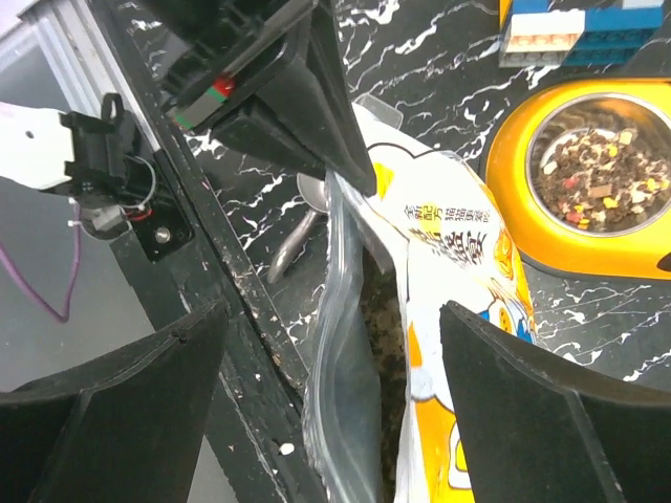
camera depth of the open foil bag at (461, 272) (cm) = 23.0
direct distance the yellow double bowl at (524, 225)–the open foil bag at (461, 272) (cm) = 22.2
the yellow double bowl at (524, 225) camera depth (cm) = 41.3
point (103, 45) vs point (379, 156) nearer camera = point (379, 156)
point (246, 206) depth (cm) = 50.4
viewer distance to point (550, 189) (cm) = 42.3
